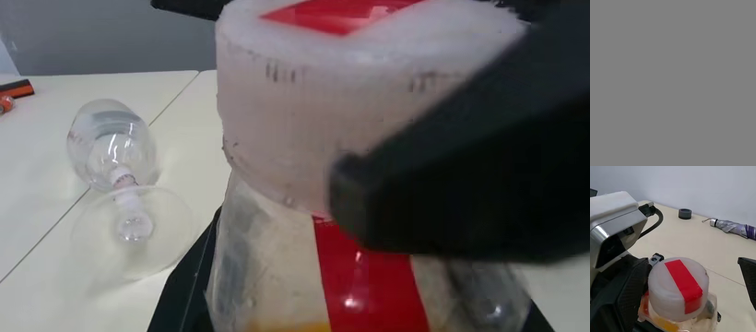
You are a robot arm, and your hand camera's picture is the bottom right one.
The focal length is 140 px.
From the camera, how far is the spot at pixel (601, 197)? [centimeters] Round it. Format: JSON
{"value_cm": 9}
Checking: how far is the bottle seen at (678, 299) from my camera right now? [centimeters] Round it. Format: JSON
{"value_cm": 8}
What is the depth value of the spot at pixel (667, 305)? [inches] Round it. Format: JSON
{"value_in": 3}
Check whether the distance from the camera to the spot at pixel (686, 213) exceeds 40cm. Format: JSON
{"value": true}
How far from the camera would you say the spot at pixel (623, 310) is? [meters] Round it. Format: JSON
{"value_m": 0.06}
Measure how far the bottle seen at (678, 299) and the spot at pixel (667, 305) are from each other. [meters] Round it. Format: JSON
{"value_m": 0.01}
